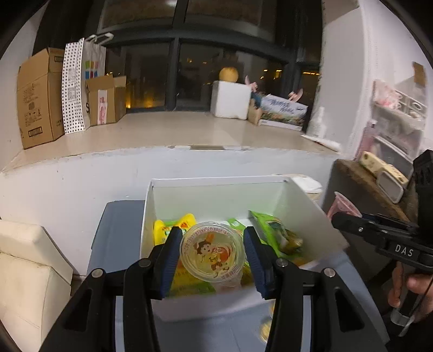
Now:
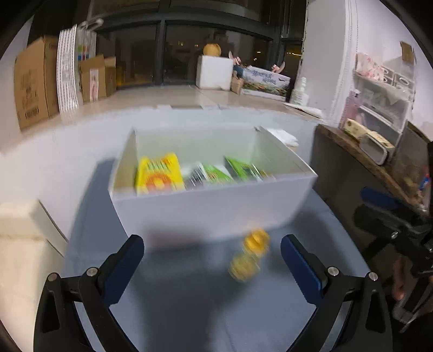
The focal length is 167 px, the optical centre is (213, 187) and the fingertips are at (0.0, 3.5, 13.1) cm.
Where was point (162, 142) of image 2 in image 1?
[183, 196]
